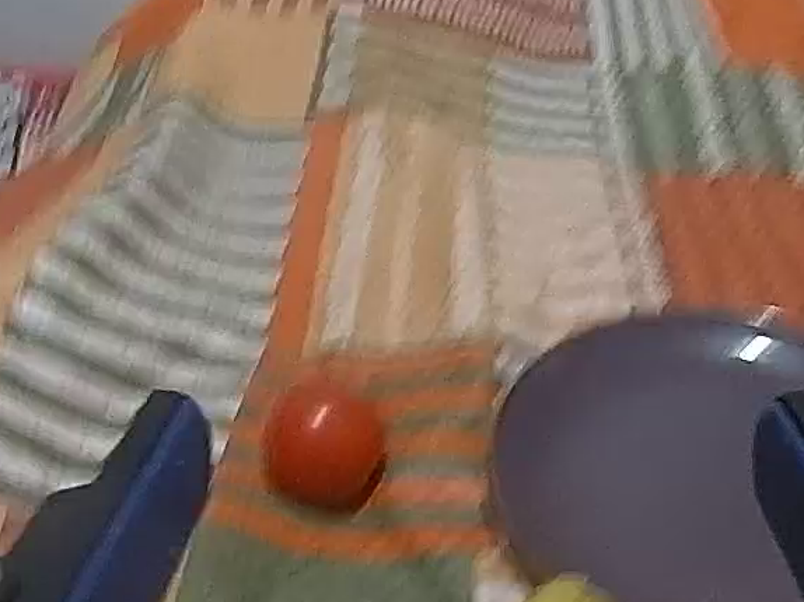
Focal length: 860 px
Quick check: is the red tomato at (324, 444) less than 0.02 m wide? (yes/no)
No
The red tomato at (324, 444) is the target. Which way does the purple plate at (667, 479) have to move in the image to reach it, right or left?
Left
